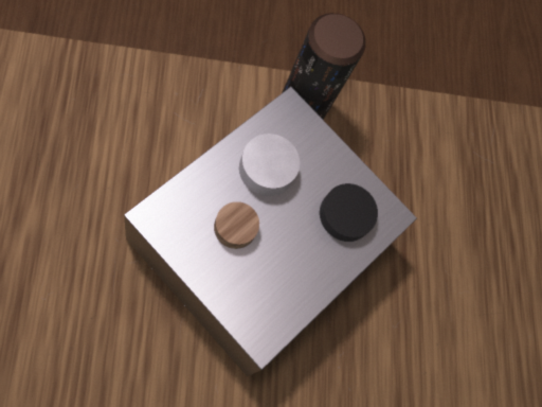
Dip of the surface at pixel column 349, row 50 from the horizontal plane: 1 degree
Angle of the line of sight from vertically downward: 22 degrees
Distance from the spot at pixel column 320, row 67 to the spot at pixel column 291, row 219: 13.8 centimetres
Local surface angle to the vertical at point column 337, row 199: 90 degrees
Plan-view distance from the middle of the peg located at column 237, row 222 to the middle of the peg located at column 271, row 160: 6.3 centimetres
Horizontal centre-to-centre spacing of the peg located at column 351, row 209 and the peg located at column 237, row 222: 10.2 centimetres
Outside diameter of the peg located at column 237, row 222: 3.7 centimetres
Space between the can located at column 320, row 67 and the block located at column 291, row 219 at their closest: 1.0 centimetres
